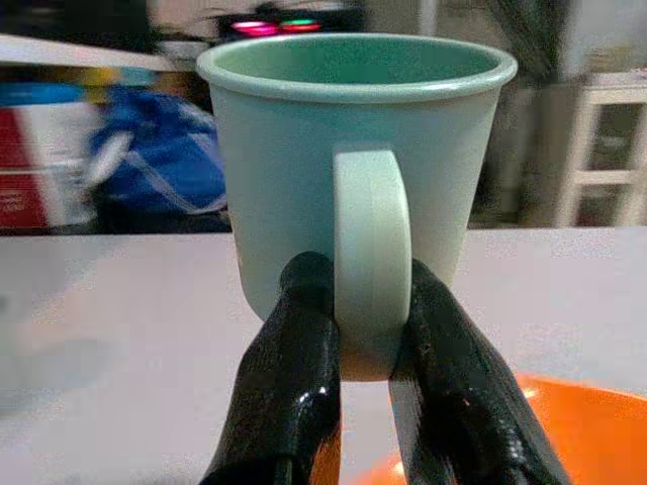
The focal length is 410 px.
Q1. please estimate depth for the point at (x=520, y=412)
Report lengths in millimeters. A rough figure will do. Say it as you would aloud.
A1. sixty millimetres

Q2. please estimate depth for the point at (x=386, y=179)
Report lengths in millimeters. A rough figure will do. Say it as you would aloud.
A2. seventy-four millimetres

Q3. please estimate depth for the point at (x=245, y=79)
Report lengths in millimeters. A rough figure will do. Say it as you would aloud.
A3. eighty-nine millimetres

